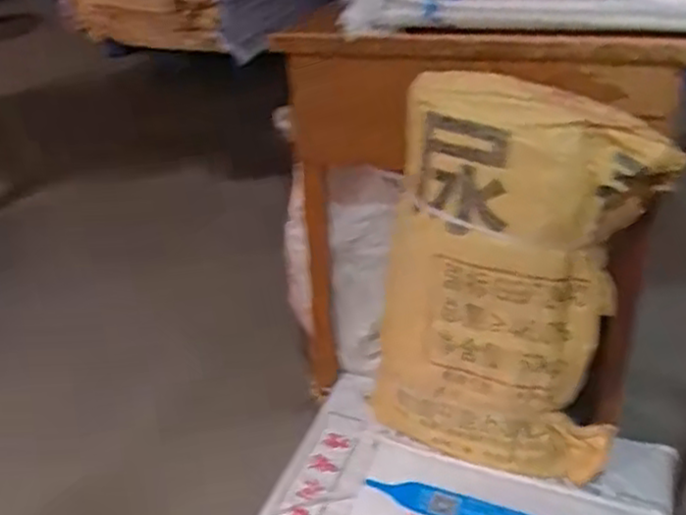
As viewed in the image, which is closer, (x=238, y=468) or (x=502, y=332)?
(x=502, y=332)

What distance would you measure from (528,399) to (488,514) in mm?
178

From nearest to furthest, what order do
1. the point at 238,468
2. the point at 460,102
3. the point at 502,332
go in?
the point at 460,102, the point at 502,332, the point at 238,468

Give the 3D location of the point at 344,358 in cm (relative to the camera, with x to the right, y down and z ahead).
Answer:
(0.4, 18.3, 133.7)

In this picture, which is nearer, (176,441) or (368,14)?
(368,14)

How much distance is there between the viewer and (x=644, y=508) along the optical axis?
1093mm

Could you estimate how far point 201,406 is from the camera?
1.50m

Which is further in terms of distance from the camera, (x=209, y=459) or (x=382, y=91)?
(x=209, y=459)

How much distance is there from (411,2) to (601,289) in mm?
467

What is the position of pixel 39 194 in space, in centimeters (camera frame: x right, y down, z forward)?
(-112.1, -23.4, 268.0)

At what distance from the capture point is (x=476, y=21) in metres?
0.97

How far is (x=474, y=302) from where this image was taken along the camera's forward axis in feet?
3.39

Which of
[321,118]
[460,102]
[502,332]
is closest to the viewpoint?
[460,102]

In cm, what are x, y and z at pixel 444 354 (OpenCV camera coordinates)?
(15.0, 14.3, 109.2)

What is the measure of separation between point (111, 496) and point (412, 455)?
2.073ft

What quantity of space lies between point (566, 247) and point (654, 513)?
0.43 m

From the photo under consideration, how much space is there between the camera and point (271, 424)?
1.44m

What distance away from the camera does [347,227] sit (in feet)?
4.21

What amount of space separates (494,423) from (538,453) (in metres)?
0.08

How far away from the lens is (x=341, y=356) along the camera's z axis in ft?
4.41

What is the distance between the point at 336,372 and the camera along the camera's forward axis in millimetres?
1369

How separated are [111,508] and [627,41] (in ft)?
3.92

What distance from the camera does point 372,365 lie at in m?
1.31
